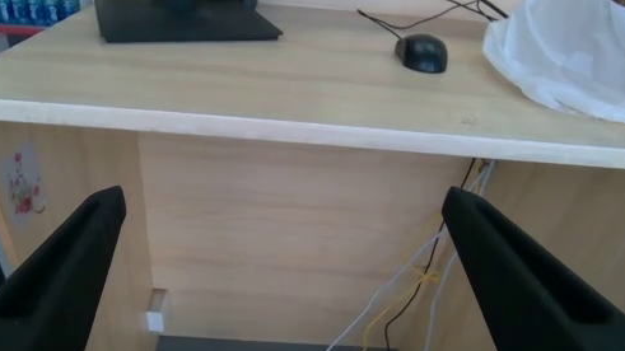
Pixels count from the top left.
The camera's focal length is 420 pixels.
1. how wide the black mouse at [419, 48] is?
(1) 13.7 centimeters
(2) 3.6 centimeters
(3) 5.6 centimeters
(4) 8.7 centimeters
(3)
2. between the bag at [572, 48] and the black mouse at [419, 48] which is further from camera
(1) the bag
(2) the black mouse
(2)
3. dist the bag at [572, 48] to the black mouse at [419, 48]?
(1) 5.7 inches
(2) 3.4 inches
(1)
